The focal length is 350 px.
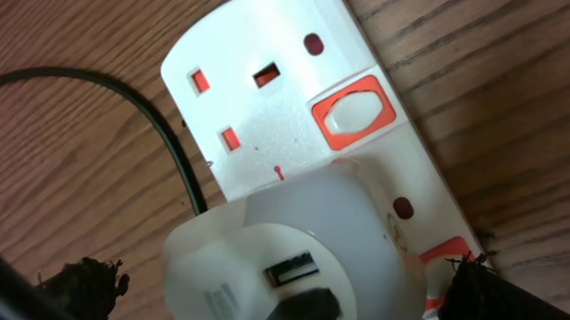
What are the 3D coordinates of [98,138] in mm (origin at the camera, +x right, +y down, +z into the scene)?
(-93, -11, 172)

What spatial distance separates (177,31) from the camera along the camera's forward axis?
0.145 meters

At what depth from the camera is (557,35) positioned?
0.330 ft

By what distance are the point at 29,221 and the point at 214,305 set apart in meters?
0.175

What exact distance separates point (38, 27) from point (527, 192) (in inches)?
8.88

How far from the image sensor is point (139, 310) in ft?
0.604

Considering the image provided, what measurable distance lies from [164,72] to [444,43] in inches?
3.71

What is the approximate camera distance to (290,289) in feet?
0.259

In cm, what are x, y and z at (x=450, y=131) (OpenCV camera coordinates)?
(5.5, -1.0, 11.5)

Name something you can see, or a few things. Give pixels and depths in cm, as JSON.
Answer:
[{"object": "power strip", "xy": [268, 35], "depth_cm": 10.5}, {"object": "white adapter", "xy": [299, 229], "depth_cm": 7.6}, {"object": "red-rimmed rocker switch", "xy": [351, 112], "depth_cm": 10.2}]

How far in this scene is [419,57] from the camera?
11.5 centimetres

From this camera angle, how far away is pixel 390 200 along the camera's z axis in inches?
3.98

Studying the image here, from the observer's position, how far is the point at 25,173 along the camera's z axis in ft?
0.644

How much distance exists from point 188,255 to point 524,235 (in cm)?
10.6

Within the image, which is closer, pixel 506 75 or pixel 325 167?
pixel 325 167

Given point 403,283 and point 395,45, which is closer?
point 403,283

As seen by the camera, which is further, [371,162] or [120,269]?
[120,269]

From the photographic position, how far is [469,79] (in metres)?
0.111
